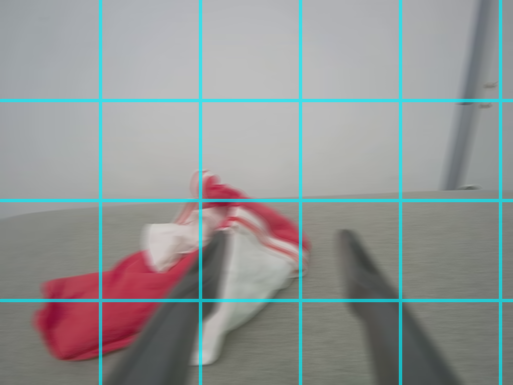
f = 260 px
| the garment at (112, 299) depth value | 22.7 centimetres. |
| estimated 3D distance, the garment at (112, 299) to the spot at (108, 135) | 48.0 centimetres. |
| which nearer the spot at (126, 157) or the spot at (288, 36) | The spot at (288, 36). |
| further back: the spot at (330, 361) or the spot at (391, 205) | The spot at (391, 205). |
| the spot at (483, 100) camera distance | 47.7 centimetres. |
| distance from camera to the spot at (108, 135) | 60.3 centimetres. |
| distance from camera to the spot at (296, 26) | 44.5 centimetres. |
